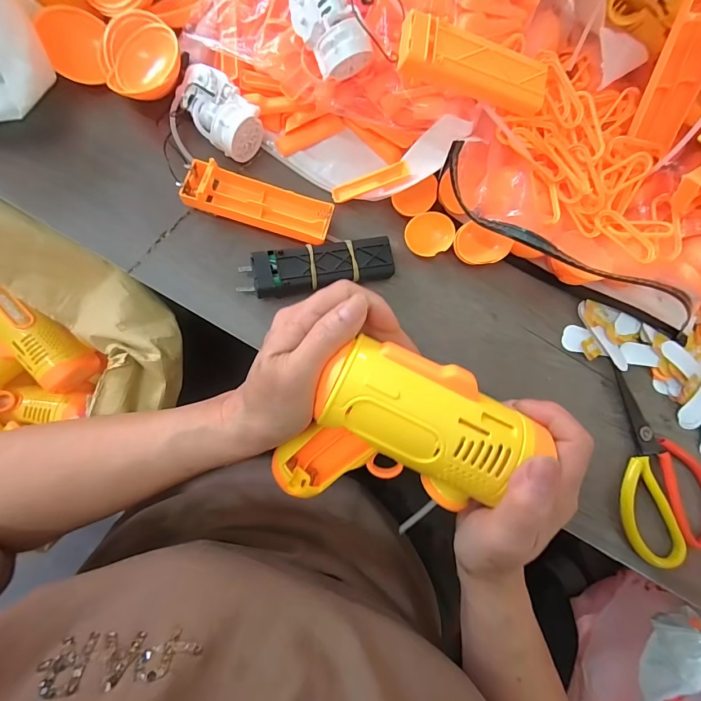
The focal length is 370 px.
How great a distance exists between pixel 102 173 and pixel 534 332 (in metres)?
0.374

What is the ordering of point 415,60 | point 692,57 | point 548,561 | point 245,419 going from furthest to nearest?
point 548,561, point 692,57, point 415,60, point 245,419

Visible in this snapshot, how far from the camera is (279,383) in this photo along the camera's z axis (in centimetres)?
19.0

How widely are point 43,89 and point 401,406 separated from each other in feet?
1.113

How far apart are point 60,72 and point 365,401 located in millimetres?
334

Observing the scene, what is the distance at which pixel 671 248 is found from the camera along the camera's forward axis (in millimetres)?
311

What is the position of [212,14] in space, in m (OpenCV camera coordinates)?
(-0.106, -0.256, 0.284)

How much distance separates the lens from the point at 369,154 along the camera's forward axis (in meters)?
0.319

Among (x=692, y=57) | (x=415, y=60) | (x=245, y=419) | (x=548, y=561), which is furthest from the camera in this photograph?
(x=548, y=561)

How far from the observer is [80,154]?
0.936ft

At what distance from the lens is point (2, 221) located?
302 mm

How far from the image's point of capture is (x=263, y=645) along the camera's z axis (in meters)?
0.168

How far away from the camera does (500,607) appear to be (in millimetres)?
230

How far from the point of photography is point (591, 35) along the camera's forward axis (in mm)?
298

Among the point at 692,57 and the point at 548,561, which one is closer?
the point at 692,57

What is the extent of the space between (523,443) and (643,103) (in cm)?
29.0

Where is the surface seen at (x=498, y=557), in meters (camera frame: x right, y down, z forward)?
(0.081, 0.114, 0.204)

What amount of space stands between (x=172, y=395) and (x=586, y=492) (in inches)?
14.18

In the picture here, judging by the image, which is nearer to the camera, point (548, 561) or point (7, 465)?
point (7, 465)

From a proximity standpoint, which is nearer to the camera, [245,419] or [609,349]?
[245,419]

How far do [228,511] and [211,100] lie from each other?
31.0 cm

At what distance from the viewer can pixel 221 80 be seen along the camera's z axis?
278 mm

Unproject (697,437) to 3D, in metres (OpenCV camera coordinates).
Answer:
(0.307, 0.077, 0.329)
